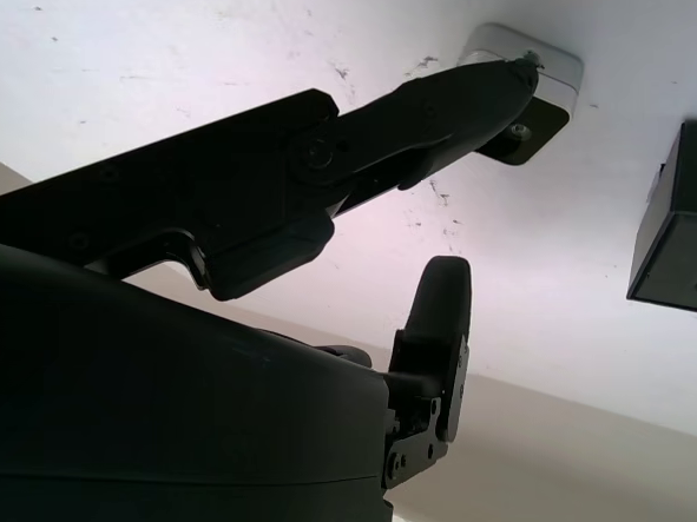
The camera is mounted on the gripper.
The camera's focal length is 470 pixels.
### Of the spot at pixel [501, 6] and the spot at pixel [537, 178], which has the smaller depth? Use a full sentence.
Of the two, the spot at pixel [501, 6] and the spot at pixel [537, 178], the one nearest the camera is the spot at pixel [501, 6].

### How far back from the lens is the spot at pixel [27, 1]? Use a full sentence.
The distance between the lens and the spot at pixel [27, 1] is 23.7 centimetres.

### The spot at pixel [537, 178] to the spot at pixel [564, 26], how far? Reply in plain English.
Straight-line distance, the spot at pixel [537, 178] to the spot at pixel [564, 26]: 8.7 centimetres.

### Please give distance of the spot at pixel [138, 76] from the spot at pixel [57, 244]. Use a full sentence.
The spot at pixel [57, 244] lies at a distance from the spot at pixel [138, 76] of about 23.2 centimetres.

